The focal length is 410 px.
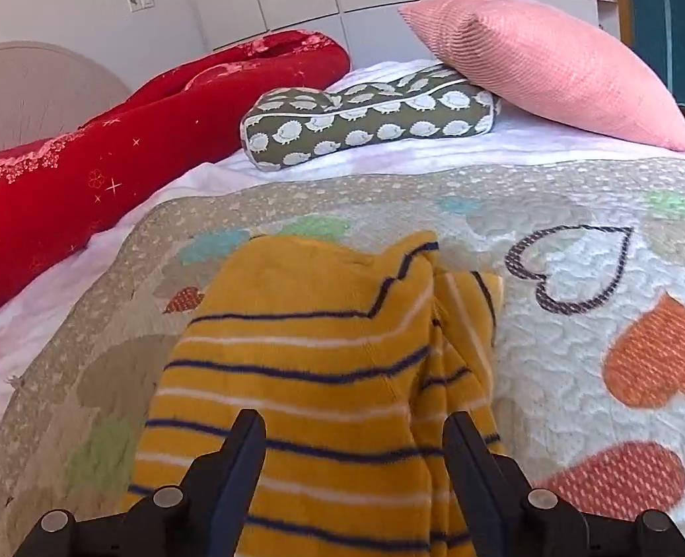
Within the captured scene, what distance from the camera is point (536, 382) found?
0.235m

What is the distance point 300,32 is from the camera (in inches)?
48.69

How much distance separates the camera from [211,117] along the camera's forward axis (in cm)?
73.7

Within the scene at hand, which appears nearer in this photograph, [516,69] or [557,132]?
[516,69]

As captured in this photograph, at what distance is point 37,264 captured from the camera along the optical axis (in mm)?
575

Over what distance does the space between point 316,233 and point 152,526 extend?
396 mm

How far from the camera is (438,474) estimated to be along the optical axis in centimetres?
15.7

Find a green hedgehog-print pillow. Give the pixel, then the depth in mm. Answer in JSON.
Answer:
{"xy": [366, 121], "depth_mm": 587}

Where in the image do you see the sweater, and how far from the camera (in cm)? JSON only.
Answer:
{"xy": [308, 386], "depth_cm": 19.9}

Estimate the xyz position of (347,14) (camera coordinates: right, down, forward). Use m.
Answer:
(0.015, -1.369, 1.775)

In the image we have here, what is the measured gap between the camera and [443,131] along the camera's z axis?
0.583m

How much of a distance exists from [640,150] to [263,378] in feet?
1.920

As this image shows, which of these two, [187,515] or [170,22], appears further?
[170,22]

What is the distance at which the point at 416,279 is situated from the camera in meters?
0.238

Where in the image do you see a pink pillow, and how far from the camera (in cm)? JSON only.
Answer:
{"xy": [544, 62], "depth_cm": 38.1}

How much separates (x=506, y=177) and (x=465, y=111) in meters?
0.172

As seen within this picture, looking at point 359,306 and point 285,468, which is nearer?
point 285,468

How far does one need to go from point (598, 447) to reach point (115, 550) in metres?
0.237

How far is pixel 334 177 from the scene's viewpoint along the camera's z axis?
21.02 inches

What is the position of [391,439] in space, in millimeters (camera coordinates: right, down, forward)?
(21, 69, 165)
